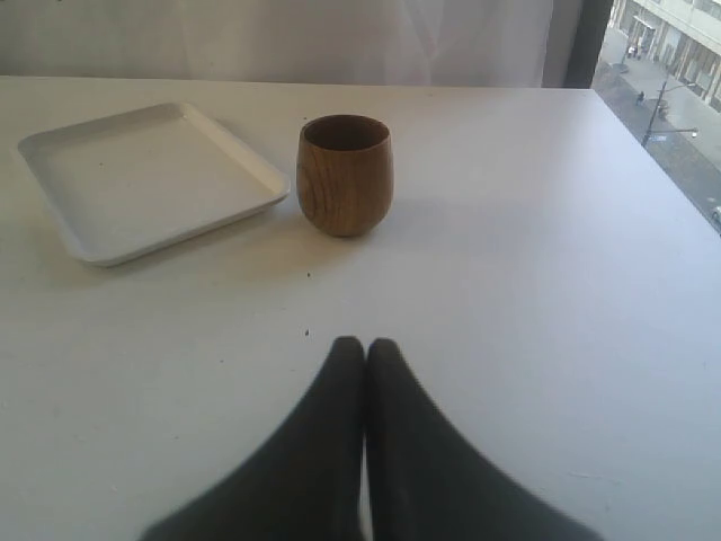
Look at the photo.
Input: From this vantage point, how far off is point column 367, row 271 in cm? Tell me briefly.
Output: Looks like 43.0 cm.
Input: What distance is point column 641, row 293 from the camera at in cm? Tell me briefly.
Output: 41.6 cm or so.
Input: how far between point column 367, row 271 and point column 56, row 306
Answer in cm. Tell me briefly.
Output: roughly 22.2 cm
